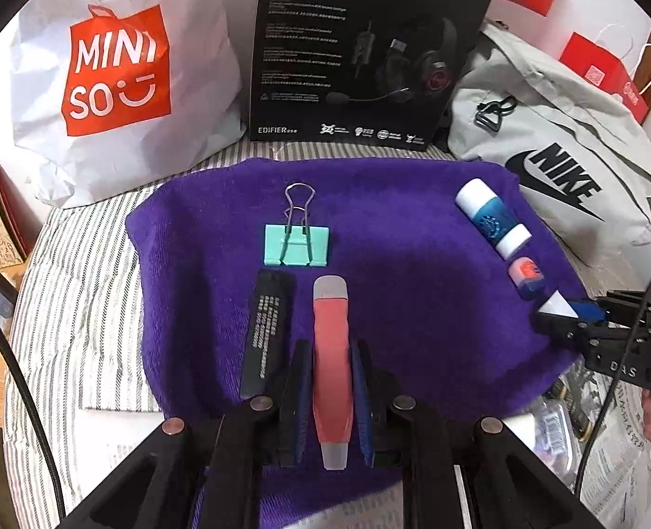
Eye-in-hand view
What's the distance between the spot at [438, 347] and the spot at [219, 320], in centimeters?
roughly 14.2cm
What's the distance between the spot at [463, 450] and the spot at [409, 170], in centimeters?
roughly 22.4cm
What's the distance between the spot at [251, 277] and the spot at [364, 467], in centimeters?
roughly 13.5cm
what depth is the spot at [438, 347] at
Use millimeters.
174mm or so.
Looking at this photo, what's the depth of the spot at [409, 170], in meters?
Approximately 0.235m.
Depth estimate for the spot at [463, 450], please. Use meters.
I'd say 0.059m.
